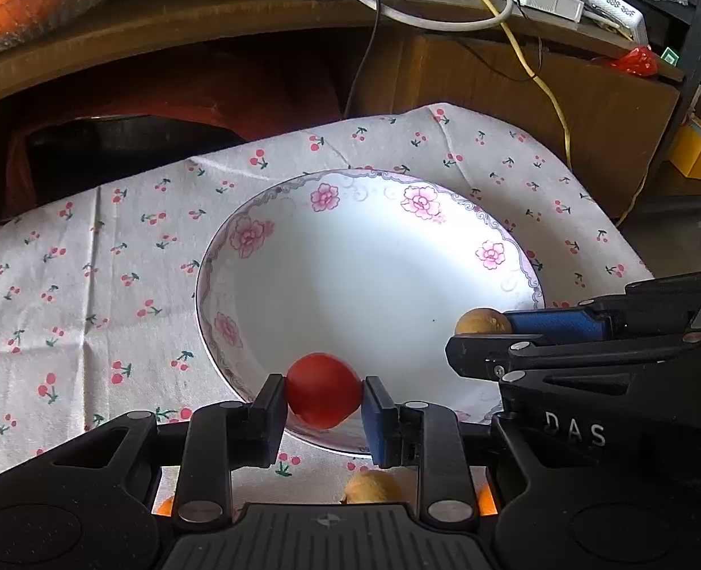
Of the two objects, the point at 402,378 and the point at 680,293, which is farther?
the point at 402,378

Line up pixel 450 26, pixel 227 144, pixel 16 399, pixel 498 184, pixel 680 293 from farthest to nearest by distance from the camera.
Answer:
pixel 227 144 → pixel 498 184 → pixel 450 26 → pixel 16 399 → pixel 680 293

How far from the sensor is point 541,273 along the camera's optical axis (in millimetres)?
273

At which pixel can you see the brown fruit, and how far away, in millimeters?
(482,322), 182 millimeters

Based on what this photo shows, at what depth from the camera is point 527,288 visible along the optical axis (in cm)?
22.4

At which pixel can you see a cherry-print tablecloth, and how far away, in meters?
(45, 302), 0.220 meters

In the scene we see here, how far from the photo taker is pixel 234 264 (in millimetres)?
224

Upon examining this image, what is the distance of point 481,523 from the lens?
0.06 m

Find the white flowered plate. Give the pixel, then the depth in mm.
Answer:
[490,254], 248 mm

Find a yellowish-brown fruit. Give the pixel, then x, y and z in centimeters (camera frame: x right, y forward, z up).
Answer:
(375, 488), at (1.1, 15.7, -8.2)

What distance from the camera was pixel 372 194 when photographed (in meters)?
0.27

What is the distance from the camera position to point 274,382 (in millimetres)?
135

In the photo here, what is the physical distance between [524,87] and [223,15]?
28.0 cm

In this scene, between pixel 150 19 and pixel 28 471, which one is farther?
pixel 150 19

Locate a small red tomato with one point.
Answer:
(322,397)

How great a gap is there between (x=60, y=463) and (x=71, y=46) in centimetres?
25.1

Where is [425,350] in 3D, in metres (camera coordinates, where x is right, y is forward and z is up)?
(0.040, 0.222, -0.035)

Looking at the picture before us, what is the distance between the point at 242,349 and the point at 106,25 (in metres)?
0.23

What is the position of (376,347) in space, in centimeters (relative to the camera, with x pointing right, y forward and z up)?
(1.4, 22.1, -3.3)

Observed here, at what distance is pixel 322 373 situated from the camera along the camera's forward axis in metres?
0.14

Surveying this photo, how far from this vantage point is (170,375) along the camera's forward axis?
0.20 m

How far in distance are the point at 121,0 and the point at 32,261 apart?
0.22m
